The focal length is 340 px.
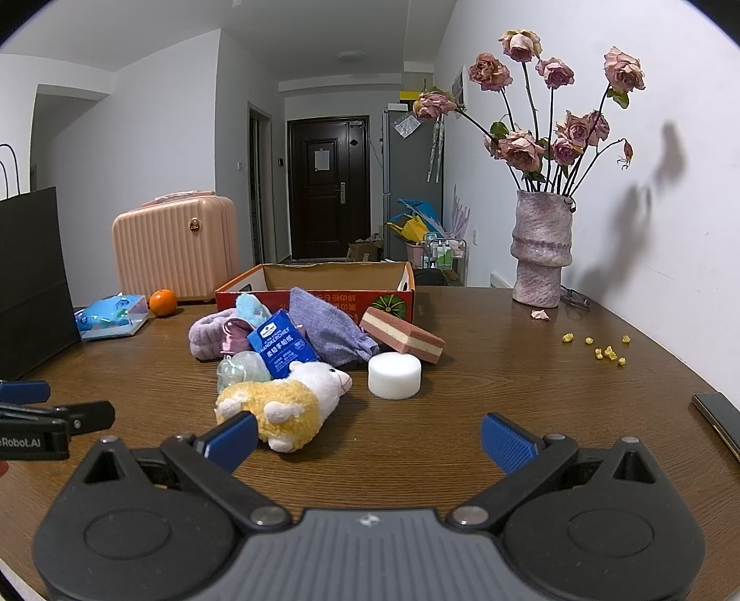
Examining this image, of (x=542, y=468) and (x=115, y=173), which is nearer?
(x=542, y=468)

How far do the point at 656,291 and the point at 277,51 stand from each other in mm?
4044

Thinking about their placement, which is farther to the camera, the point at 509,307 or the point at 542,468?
the point at 509,307

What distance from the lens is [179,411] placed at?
13.39 inches

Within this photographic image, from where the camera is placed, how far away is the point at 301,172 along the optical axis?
447.8 cm

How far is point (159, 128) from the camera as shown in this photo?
225.6 centimetres

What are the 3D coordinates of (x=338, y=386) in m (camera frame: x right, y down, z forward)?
(-0.032, 0.051, 0.334)

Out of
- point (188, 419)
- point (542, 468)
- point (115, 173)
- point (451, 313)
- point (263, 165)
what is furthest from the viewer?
point (263, 165)

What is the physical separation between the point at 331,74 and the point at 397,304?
15.312 feet

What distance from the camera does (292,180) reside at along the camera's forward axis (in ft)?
14.82

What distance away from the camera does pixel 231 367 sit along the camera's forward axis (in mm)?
336

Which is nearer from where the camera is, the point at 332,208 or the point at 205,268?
the point at 205,268

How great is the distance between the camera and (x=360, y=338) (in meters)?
0.41

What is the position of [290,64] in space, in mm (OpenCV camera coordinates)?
(-981, -3285, 3168)

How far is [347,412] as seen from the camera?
0.35m

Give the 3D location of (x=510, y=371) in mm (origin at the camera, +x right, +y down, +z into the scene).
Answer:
(181, 49, 419)

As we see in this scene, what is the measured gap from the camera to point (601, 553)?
0.04 meters

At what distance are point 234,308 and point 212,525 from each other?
49.6cm

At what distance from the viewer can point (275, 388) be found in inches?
11.23

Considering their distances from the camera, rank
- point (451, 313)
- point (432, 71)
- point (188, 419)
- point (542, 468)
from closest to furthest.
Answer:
point (542, 468) → point (188, 419) → point (451, 313) → point (432, 71)

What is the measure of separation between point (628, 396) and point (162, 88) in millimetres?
3663

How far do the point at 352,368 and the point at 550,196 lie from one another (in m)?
0.49

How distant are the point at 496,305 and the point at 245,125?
11.453ft
